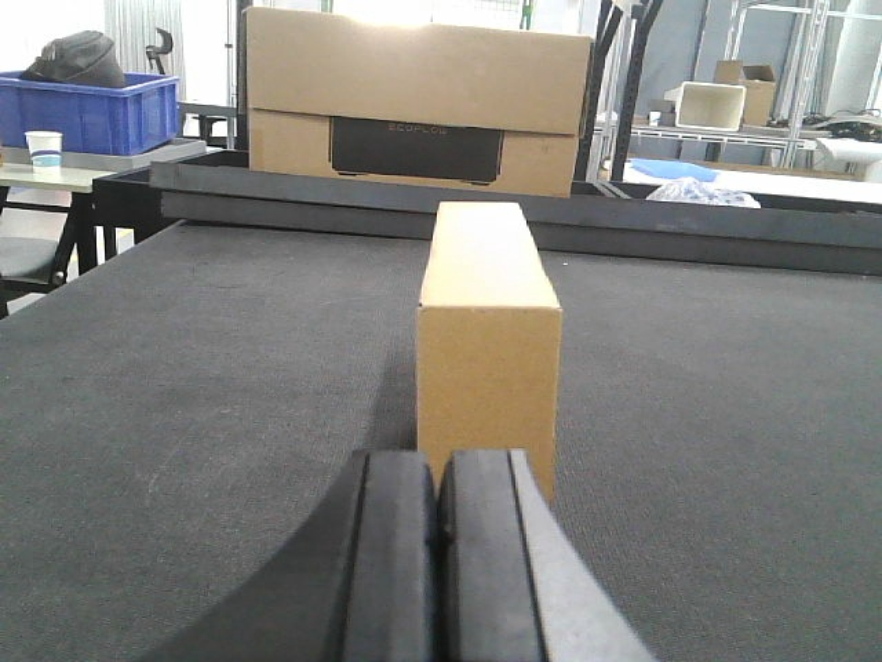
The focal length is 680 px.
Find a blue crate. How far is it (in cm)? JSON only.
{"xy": [127, 120], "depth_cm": 160.4}
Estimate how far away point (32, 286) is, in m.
1.56
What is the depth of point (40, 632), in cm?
29.0
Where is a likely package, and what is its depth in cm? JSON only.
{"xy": [433, 104], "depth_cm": 95.6}
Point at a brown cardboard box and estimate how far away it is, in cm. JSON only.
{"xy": [488, 316], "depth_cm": 26.1}
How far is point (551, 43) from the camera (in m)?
0.93
